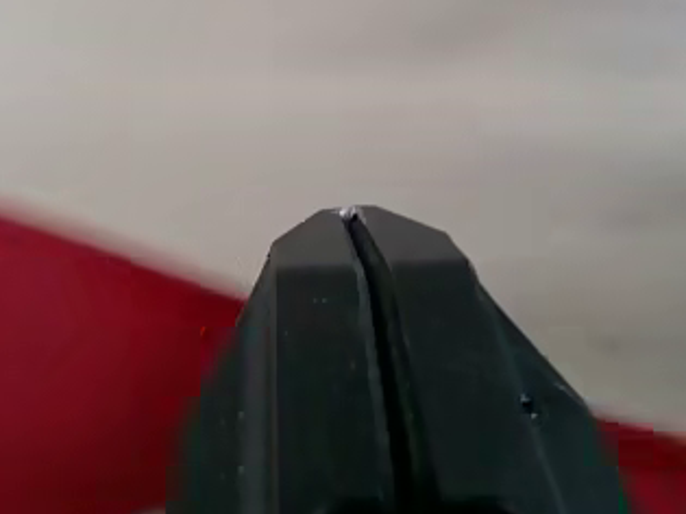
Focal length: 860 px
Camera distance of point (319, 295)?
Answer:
About 7.2 cm.
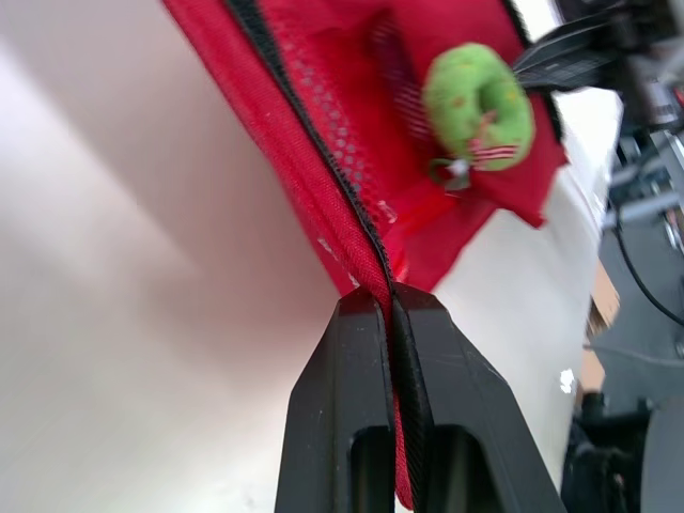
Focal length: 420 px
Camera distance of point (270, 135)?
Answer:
About 8.5 cm.
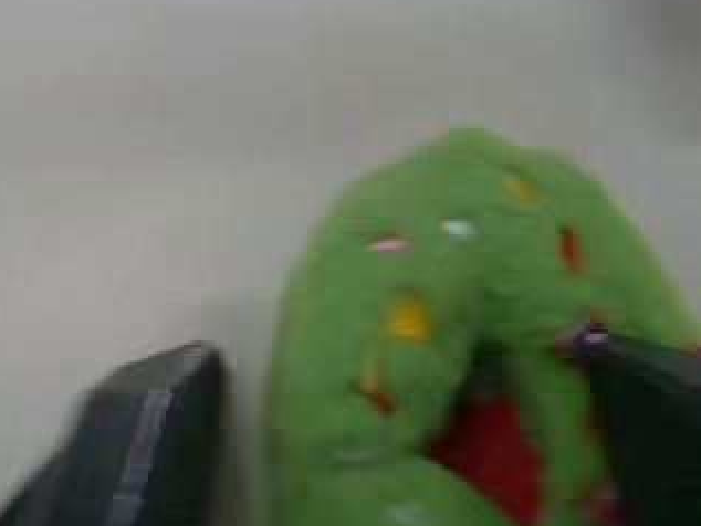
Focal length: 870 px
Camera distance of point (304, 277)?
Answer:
About 10.1 cm.
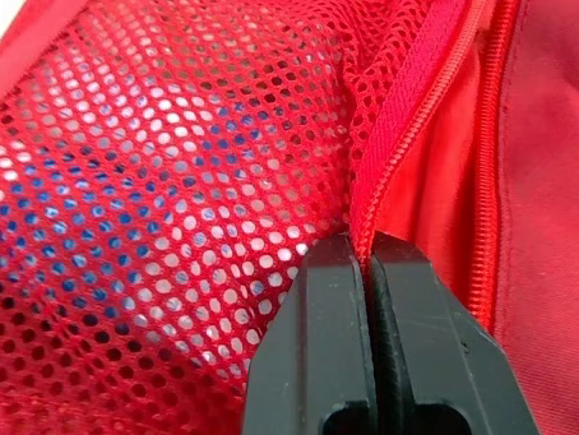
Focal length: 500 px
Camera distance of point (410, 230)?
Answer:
About 10.7 cm.
